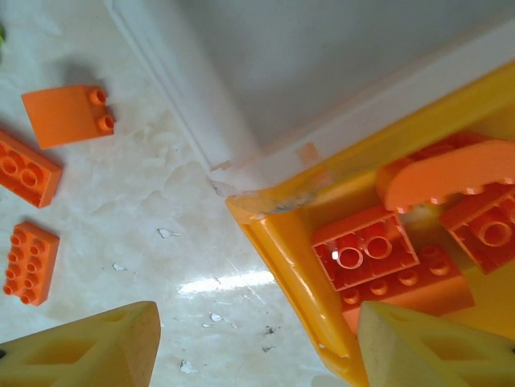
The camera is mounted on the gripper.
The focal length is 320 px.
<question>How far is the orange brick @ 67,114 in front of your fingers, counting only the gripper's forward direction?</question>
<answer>about 11.6 cm</answer>
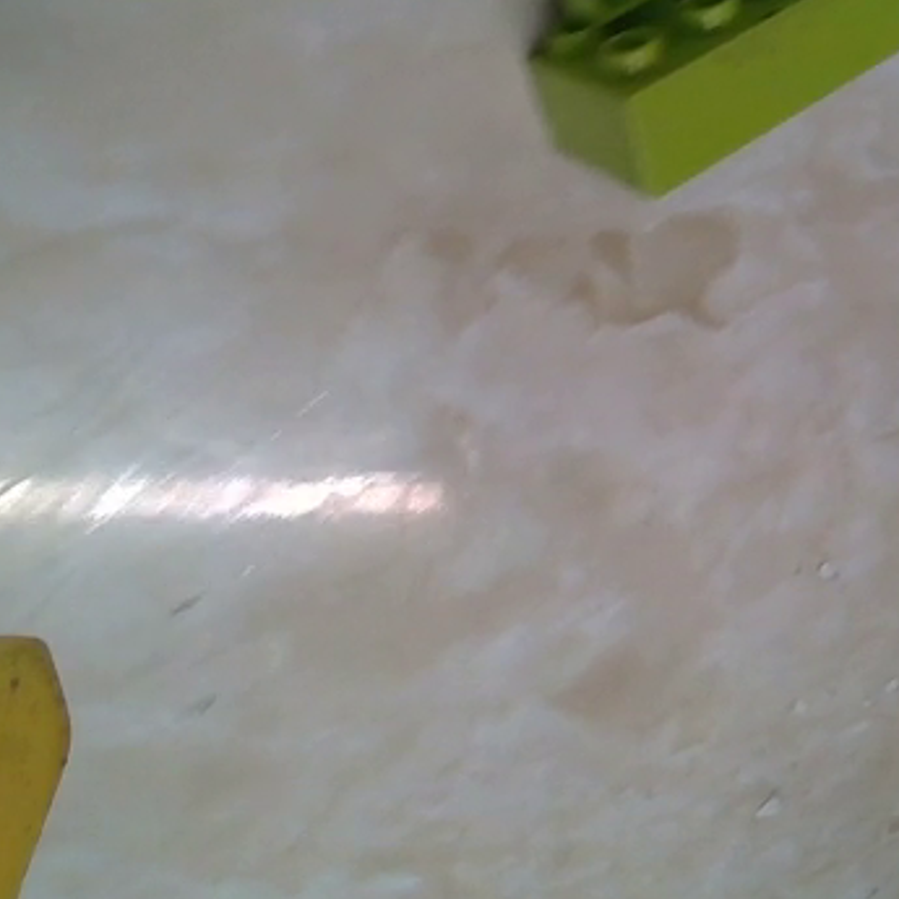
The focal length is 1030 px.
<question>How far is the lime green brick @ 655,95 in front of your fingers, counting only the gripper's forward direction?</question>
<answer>about 8.9 cm</answer>
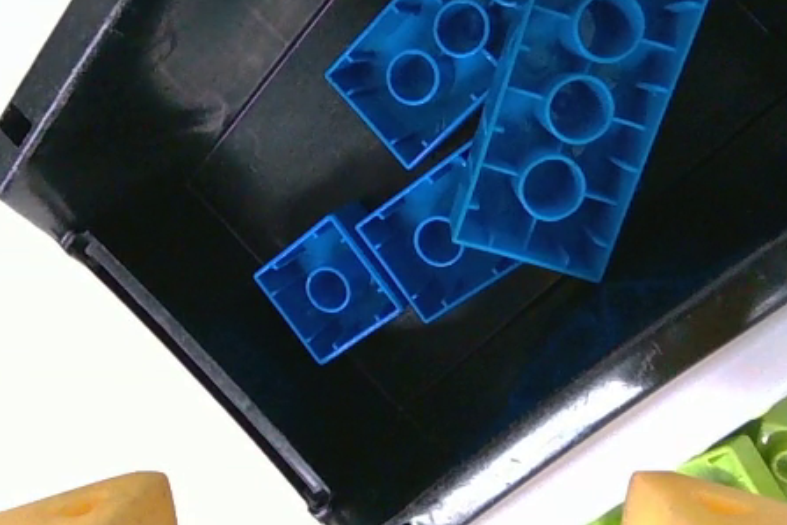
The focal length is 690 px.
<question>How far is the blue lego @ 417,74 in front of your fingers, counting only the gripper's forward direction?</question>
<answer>about 9.8 cm</answer>
